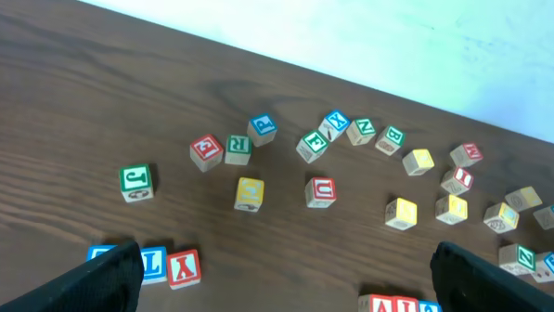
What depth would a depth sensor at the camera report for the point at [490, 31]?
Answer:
~42.6 centimetres
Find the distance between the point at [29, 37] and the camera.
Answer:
~42.5 centimetres
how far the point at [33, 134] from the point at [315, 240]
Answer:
~36.3 centimetres
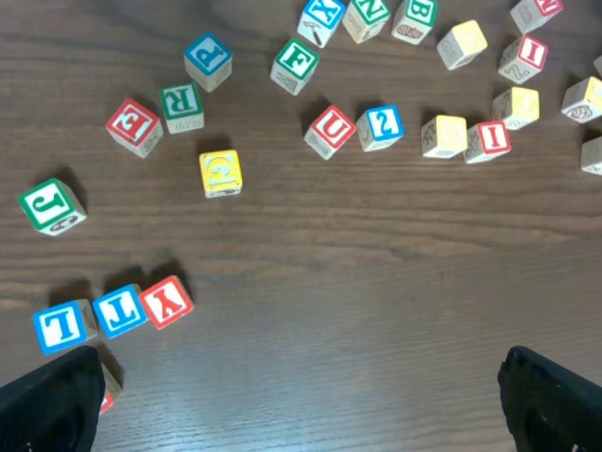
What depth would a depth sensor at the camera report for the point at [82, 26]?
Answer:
~34.5 centimetres
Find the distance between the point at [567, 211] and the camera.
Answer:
~42.3 centimetres
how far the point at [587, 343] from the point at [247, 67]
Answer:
~42.8 centimetres
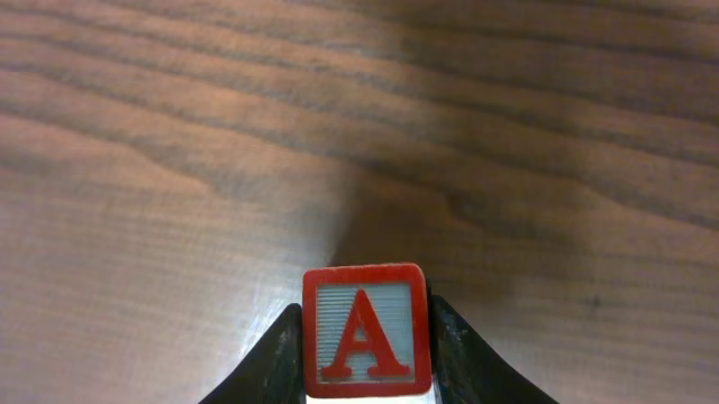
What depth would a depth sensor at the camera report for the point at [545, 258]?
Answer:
~11.2 centimetres
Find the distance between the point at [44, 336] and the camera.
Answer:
~13.2 centimetres
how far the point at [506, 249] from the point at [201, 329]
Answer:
~10.5 centimetres
